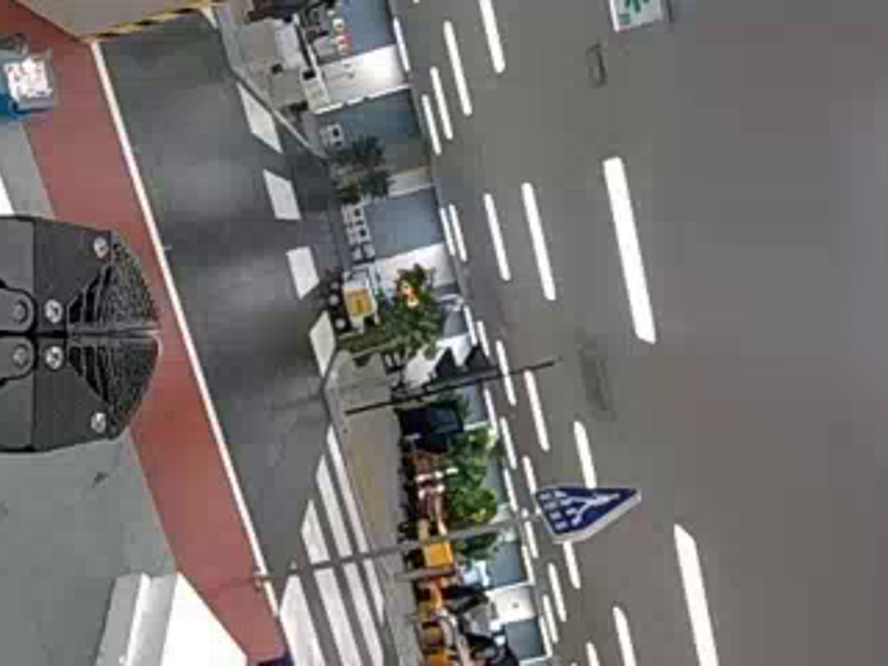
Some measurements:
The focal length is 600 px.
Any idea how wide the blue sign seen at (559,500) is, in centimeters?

approx. 37.9 cm

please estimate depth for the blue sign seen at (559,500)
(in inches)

approx. 123.5 in

